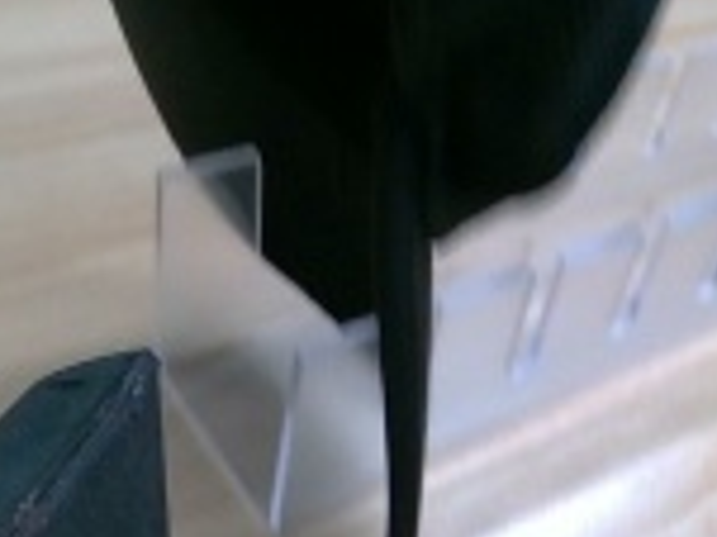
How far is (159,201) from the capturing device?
251 millimetres

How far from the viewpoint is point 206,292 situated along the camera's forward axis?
0.886 ft

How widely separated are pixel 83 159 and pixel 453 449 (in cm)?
16.6

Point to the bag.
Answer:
[410, 11]

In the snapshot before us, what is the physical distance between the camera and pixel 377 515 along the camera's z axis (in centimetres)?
26.4

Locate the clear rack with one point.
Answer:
[671, 244]

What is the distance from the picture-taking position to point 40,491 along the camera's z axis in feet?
0.238

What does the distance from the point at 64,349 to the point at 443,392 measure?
10.9 cm

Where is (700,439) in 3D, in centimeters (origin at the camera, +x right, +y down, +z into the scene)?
(10.4, 5.2, 30.3)

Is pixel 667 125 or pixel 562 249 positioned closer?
pixel 562 249

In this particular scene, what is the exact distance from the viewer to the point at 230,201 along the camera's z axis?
0.256 m

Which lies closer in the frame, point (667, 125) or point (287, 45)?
point (287, 45)

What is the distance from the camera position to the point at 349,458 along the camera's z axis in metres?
0.256

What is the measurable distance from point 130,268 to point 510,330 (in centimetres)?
12.4

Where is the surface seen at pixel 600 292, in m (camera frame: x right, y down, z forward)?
(0.067, 0.007, 0.281)

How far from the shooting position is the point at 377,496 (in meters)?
0.269

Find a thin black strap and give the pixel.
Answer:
[405,387]

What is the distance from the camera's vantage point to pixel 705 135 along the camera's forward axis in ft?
1.374

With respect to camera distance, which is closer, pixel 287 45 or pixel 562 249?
pixel 287 45

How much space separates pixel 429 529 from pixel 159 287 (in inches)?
3.70
